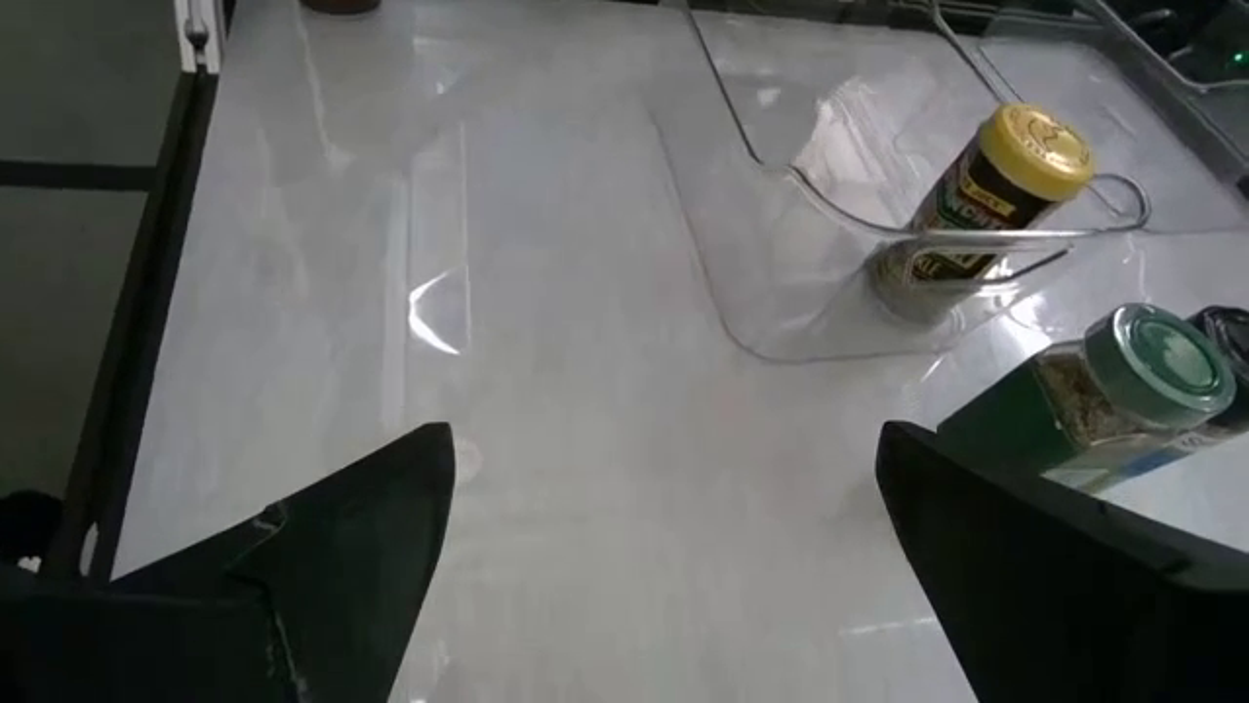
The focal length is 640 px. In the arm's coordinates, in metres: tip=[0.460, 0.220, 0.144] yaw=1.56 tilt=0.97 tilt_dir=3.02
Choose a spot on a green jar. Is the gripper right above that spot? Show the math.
Green jar: pixel (1144, 381)
Spot straight below the gripper: (585, 631)
Offset right in the image ≈ 0.172 m
Offset up in the image ≈ 0.062 m
Image right, in the arm's axes = (cos(yaw), sin(yaw)) = (cos(1.56), sin(1.56)) = (0.011, 1.000)
Image up, in the arm's axes = (-sin(yaw), cos(yaw)) = (-1.000, 0.011)
Move = offset right · image right + offset up · image up = 0.172 · (0.011, 1.000) + 0.062 · (-1.000, 0.011) = (-0.060, 0.173) m
New position = tip + move = (0.460, 0.220) + (-0.060, 0.173) = (0.400, 0.393) m
Length of the move = √((-0.060)² + 0.173²) = 0.183 m
Lined up (within 0.02 m)? 0.183 ≥ 0.02, so no
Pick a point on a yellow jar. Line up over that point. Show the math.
Yellow jar: pixel (1006, 196)
Spot straight below the gripper: (585, 631)
Offset right in the image ≈ 0.178 m
Offset up in the image ≈ 0.173 m
Image right, in the arm's axes = (cos(yaw), sin(yaw)) = (cos(1.56), sin(1.56)) = (0.011, 1.000)
Image up, in the arm's axes = (-sin(yaw), cos(yaw)) = (-1.000, 0.011)
Move = offset right · image right + offset up · image up = 0.178 · (0.011, 1.000) + 0.173 · (-1.000, 0.011) = (-0.171, 0.180) m
New position = tip + move = (0.460, 0.220) + (-0.171, 0.180) = (0.289, 0.400) m
Length of the move = √((-0.171)² + 0.180²) = 0.248 m
Already lined up (within 0.02 m)? 0.248 ≥ 0.02, so no
